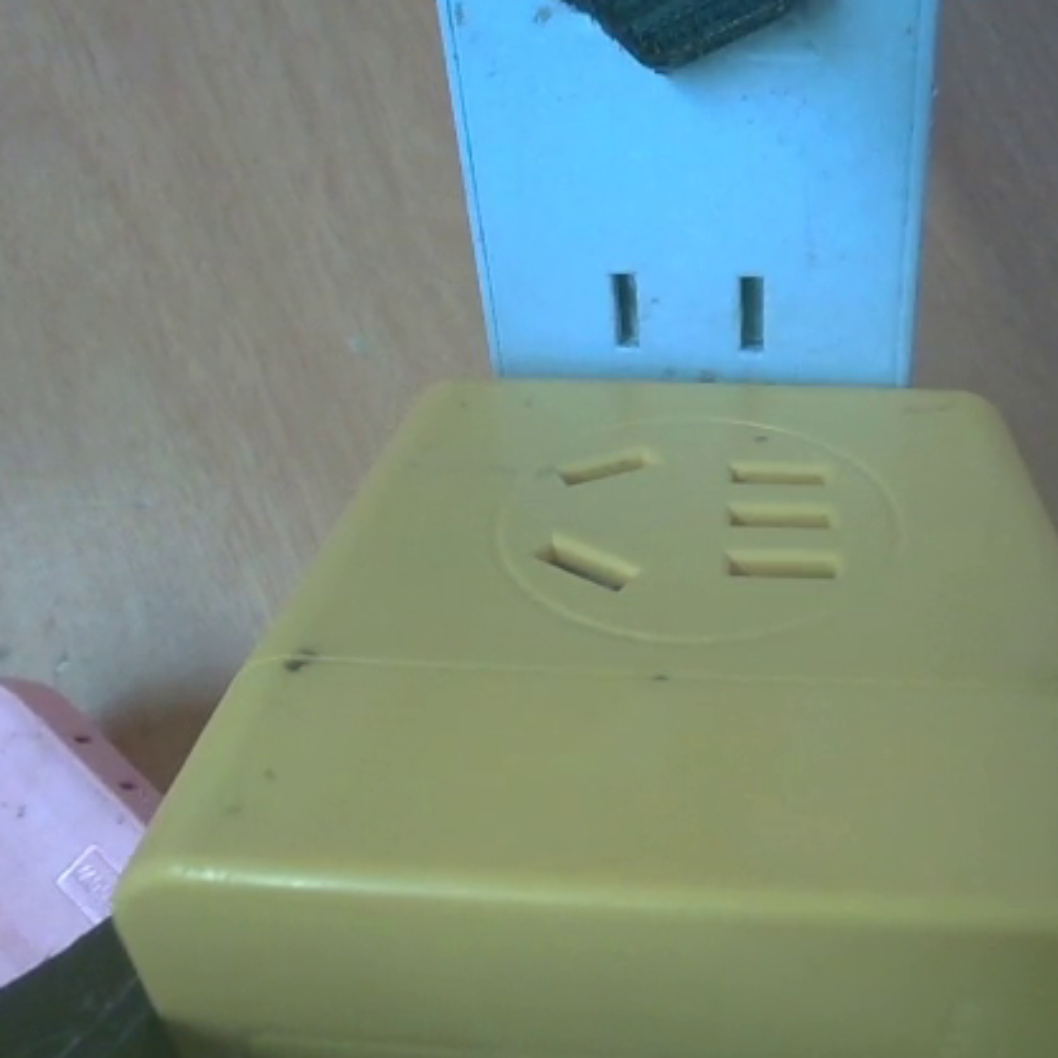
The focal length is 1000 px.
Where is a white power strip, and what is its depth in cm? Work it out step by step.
Position in the image: (711, 222)
Opposite edges: (457, 133), (927, 133)
Size in pixels = 927 - 457 = 470 px
Physical size ≈ 4.3 cm
Distance = focal length × physical size / size in pixels = 1000 × 4.3 / 470 = 9.1 cm
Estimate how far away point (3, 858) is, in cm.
17.4
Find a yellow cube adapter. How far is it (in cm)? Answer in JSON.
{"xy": [683, 744], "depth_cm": 5.6}
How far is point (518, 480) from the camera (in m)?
0.081
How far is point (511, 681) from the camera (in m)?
0.061
